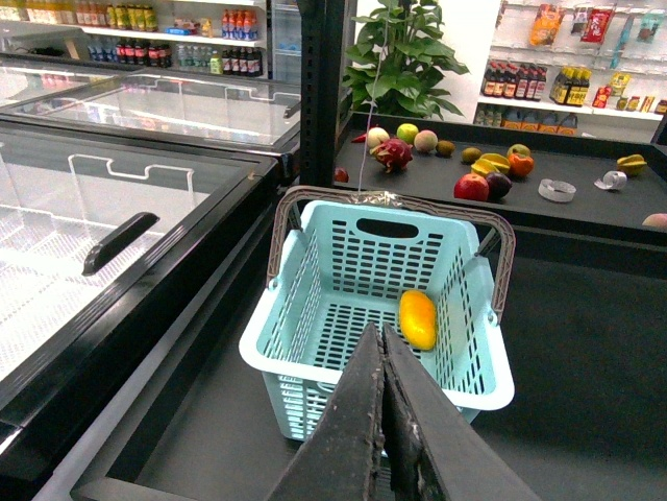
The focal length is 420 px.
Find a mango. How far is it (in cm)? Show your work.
Location: (418, 318)
Opposite edges: (398, 320), (436, 320)
Apparent span = 436 - 398 = 38 px
Real span ≈ 6.3 cm
Depth = focal length · real span / apparent span = 420 · 6.3 / 38 = 69.6 cm
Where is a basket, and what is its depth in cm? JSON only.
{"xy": [465, 364], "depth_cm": 52.0}
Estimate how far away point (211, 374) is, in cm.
62.5
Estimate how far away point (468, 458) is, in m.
0.061
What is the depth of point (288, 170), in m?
1.035
